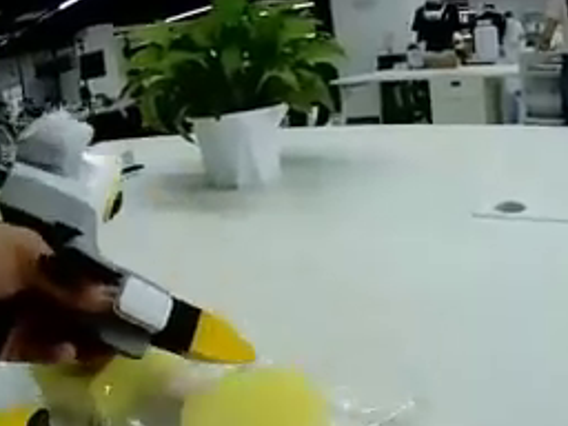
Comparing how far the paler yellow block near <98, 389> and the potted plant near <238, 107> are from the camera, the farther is the potted plant.
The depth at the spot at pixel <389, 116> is 403.9 cm.
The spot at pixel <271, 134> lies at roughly 78.4 cm from the camera.
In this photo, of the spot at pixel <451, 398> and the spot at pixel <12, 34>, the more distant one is the spot at pixel <12, 34>.
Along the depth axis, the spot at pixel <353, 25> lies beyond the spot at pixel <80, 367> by 499.5 cm.
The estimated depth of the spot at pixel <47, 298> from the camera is 23.9 cm.
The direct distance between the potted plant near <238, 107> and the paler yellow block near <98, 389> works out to 55.1 cm.
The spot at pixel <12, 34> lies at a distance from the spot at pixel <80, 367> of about 644.2 cm.
